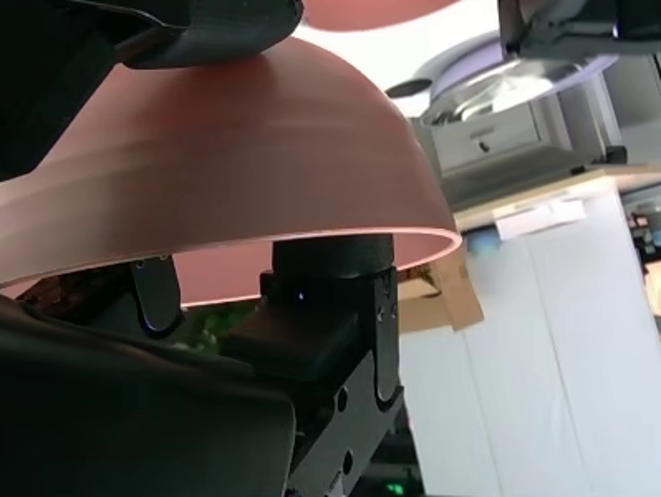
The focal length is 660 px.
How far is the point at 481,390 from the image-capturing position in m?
2.427

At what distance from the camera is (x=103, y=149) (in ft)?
0.368

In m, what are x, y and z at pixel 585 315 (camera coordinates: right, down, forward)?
(0.823, 0.216, 2.141)

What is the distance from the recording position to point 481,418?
2452 mm

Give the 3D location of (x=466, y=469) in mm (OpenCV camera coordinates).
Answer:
(518, 845, 2540)

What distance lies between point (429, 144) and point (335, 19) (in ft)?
5.519

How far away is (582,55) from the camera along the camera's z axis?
0.246m

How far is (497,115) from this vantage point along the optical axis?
186.4 cm

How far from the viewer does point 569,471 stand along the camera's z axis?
228.2 centimetres

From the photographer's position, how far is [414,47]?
1.870 feet

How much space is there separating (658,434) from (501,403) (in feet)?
1.698

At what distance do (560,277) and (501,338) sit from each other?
32.3 centimetres

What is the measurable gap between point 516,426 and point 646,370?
516 millimetres

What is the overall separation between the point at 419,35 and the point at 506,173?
1.422 metres

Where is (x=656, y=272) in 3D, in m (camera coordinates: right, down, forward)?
(1.306, 0.095, 2.648)

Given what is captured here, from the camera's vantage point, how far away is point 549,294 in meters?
2.196

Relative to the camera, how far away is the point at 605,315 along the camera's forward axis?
210.1cm

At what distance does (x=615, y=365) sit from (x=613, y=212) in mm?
497
